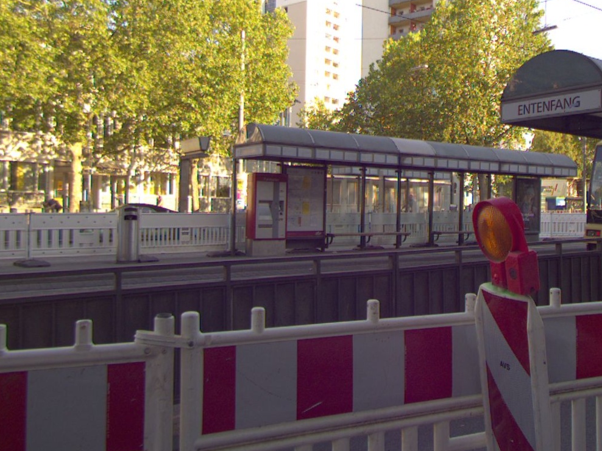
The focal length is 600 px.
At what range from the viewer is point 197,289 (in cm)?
995

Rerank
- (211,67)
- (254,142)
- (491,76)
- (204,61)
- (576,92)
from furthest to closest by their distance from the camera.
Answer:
(491,76), (211,67), (204,61), (254,142), (576,92)

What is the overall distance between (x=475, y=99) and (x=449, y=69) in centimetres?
285

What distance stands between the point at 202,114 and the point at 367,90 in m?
20.3

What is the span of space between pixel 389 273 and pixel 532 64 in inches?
150

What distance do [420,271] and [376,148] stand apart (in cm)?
399

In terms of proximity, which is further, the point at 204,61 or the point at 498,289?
the point at 204,61

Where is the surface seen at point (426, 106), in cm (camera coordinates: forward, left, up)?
(4725, -1011, 920)

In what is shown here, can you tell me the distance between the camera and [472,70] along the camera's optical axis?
137 feet

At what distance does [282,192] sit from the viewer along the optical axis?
14987 mm

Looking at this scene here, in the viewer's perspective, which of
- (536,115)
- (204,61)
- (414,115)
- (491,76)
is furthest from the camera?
(414,115)

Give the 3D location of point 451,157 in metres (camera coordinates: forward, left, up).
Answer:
(16.58, -4.29, 1.85)

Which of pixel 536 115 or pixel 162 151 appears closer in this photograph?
pixel 536 115

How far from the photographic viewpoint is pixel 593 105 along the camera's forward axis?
248 inches

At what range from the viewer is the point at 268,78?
39.0 m

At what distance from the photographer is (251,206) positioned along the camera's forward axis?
1468 cm

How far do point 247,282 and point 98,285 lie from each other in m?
2.43

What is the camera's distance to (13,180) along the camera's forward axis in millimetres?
41322

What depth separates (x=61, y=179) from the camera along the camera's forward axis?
137ft

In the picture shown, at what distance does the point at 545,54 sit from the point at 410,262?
7.78 m

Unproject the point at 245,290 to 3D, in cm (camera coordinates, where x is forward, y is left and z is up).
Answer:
(983, 86, -99)

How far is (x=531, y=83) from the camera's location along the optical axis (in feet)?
23.2

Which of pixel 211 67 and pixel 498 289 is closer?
pixel 498 289
